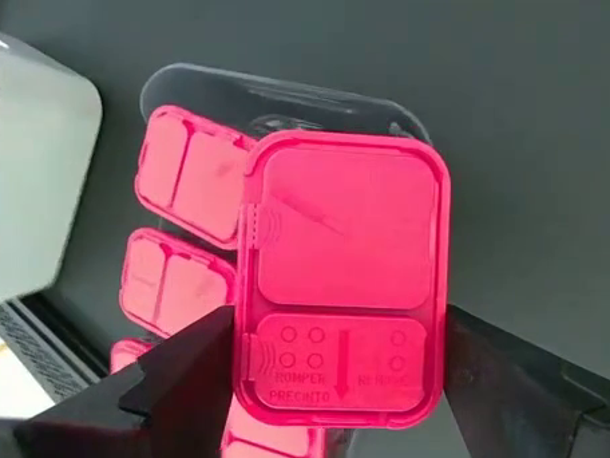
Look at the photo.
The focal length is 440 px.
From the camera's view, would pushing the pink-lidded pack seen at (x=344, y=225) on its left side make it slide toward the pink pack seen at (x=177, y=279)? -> no
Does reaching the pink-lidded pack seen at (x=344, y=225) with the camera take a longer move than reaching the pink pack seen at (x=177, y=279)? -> no
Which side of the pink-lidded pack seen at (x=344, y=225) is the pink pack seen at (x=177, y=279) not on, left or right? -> right
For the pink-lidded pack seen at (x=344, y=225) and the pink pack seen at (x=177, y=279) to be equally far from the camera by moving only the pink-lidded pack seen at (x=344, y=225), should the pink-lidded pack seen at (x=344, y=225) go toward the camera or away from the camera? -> away from the camera
